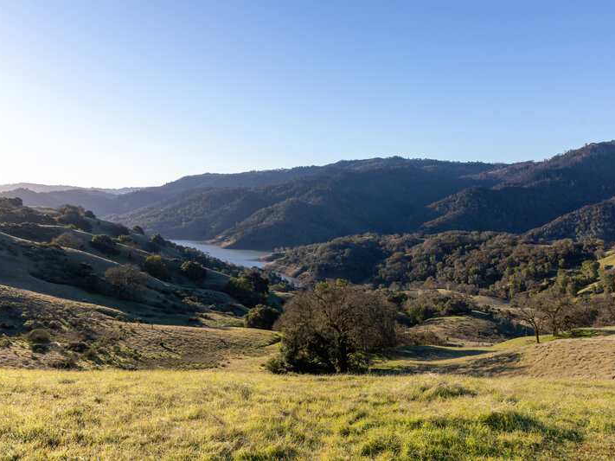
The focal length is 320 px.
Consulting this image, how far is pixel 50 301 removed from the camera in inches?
1356

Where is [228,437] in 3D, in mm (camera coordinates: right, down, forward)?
(-1636, 4326, 6805)

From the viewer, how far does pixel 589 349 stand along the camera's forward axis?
21566 mm

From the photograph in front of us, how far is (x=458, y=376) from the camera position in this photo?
12991mm

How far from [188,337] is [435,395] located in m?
29.7

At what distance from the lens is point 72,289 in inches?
1774

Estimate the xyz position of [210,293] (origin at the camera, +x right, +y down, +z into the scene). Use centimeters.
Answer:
(-2060, 1359, 6968)

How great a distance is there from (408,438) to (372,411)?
1.70 metres

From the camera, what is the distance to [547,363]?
2118 centimetres

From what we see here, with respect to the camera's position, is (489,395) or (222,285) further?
(222,285)

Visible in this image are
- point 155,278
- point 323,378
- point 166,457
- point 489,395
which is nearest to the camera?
point 166,457

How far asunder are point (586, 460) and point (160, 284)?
216 feet

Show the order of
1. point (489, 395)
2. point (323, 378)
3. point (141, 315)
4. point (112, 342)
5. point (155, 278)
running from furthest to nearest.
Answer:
point (155, 278)
point (141, 315)
point (112, 342)
point (323, 378)
point (489, 395)

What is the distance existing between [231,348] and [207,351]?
280 cm

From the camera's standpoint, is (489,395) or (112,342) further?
(112,342)

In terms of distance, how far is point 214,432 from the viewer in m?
6.90

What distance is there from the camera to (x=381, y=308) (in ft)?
99.4

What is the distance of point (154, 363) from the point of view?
85.4 feet

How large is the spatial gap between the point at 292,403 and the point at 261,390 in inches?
80.5

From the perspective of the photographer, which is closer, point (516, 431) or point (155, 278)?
point (516, 431)

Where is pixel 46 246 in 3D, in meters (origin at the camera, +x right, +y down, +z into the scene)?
(-44.19, 2.73, 55.84)

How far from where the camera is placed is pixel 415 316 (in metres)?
71.2

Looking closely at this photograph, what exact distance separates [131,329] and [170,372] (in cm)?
2009
